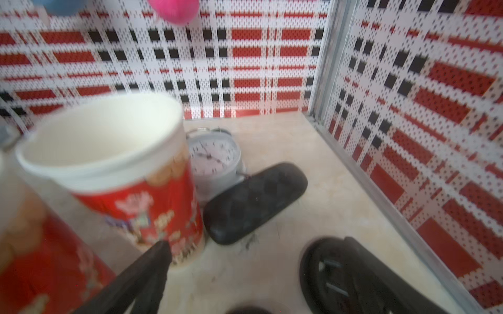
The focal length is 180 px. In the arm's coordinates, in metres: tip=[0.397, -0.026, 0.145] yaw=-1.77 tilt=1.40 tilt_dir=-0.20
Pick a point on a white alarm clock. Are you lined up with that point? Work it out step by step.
White alarm clock: at (217, 166)
Where the gripper would land if lowered straight down: below the picture
Offset right in the picture ≈ -0.054 m
Offset up in the picture ≈ 0.155 m
Picture right, in the arm's axes = (cos(yaw), sin(yaw)) = (cos(-1.77), sin(-1.77)) = (-0.198, -0.980)
Picture up, in the arm's axes = (-sin(yaw), cos(yaw)) = (0.980, -0.198)
Move = offset right × picture right + offset up × picture up = -0.054 × (-0.198, -0.980) + 0.155 × (0.980, -0.198) = (0.163, 0.022) m
Goal = tip + move = (0.397, -0.026) + (0.163, 0.022) = (0.560, -0.004) m
Distance to move = √(0.163² + 0.022²) = 0.164 m
Lined up (within 0.02 m)? 0.164 ≥ 0.02, so no
